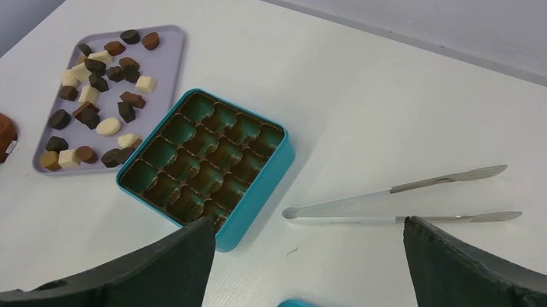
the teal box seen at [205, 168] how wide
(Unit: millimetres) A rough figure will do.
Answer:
193mm
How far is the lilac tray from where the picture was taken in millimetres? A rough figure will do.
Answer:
605mm
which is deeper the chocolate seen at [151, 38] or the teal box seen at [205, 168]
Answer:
the chocolate
